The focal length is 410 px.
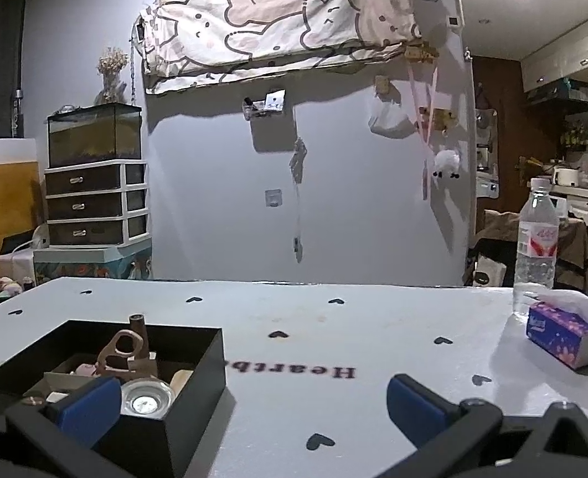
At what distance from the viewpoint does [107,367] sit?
0.411 metres

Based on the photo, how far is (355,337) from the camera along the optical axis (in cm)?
56.4

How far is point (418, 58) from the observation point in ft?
3.956

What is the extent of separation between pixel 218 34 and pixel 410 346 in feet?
4.019

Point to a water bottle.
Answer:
[535, 245]

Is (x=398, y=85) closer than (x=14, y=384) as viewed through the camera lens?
No

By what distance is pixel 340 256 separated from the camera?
139.6cm

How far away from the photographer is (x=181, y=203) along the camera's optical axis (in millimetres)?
1463

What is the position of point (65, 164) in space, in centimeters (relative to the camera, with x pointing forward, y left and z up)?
(129.4, 80.5, 28.1)

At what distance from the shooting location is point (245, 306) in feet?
2.307

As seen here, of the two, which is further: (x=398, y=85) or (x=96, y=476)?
(x=398, y=85)

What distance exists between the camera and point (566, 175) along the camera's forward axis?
2435mm

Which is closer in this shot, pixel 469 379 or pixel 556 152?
pixel 469 379

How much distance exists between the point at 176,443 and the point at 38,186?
1.653 meters

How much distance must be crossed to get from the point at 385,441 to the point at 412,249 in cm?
107.9

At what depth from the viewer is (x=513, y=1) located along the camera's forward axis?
6.192ft

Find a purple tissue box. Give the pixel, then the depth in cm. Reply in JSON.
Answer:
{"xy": [572, 334], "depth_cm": 42.1}

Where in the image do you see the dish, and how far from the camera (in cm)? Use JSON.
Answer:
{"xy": [144, 400], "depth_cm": 33.6}

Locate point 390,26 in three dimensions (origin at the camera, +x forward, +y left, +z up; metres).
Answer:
(1.189, -0.323, 0.690)

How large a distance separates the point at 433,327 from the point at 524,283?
0.173 meters
